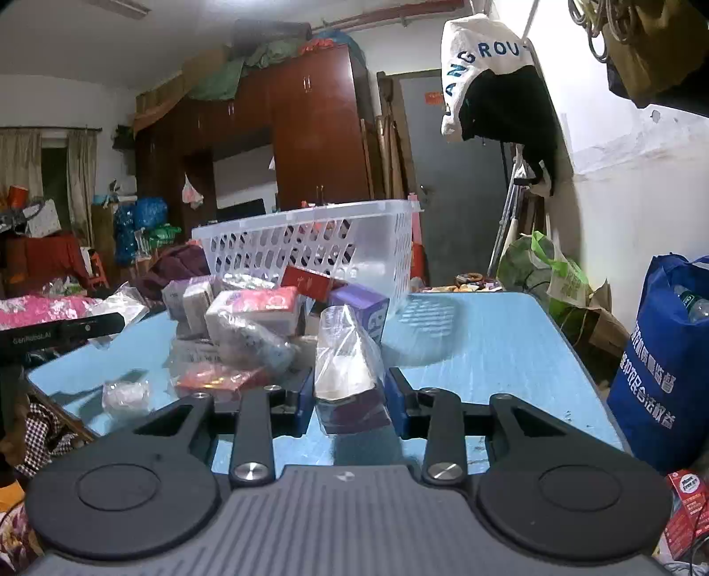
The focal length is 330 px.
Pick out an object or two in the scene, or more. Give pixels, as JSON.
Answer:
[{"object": "clear bag", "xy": [349, 367]}, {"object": "purple box", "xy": [361, 305]}]

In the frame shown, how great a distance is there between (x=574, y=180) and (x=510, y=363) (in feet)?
3.631

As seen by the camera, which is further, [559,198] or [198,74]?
[198,74]

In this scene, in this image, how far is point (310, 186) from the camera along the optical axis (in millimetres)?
2568

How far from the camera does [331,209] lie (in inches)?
12.36

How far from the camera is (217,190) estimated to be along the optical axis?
341.0cm

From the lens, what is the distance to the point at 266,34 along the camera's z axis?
234.2 cm

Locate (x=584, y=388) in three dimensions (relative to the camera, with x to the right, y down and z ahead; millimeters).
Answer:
(158, 63, 177)

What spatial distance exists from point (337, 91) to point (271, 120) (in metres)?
0.628

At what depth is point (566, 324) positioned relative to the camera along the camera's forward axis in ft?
2.271

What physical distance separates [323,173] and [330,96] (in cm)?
65.6

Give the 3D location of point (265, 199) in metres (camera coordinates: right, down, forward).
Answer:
(-0.891, -0.989, 3.233)

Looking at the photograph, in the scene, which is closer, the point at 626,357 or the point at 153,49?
the point at 626,357

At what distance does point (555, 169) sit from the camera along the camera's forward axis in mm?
1132

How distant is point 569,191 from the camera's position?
1.025 metres

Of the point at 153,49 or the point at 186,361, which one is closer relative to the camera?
the point at 186,361

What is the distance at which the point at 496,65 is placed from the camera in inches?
40.43

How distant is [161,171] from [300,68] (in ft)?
6.161
